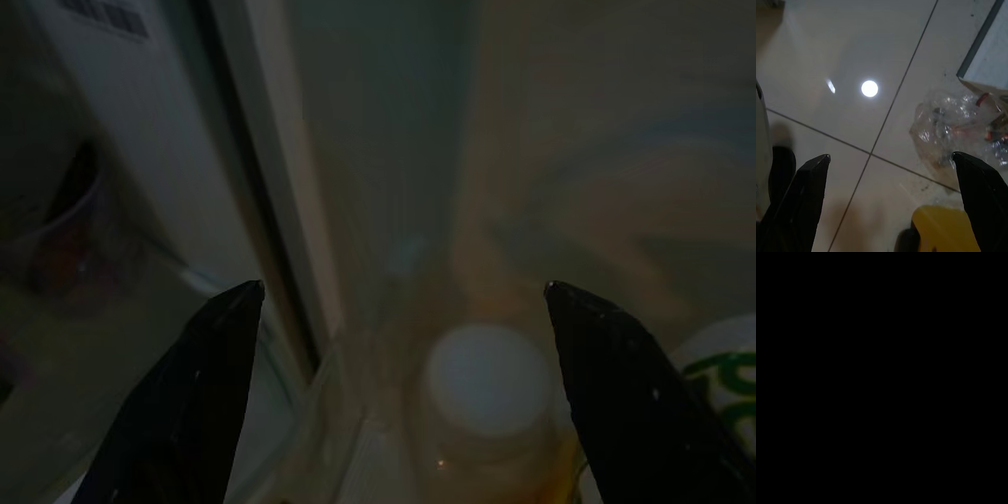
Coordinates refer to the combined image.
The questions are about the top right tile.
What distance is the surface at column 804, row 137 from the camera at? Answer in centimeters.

48.3 centimeters from the camera.

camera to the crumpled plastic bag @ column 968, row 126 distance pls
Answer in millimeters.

Looks like 433 millimeters.

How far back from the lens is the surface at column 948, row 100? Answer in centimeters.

Estimated at 45.0 centimeters.

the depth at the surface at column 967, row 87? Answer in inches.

Roughly 18.3 inches.

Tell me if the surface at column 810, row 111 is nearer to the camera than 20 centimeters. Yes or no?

No.

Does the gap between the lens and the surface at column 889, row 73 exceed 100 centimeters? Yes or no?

No.

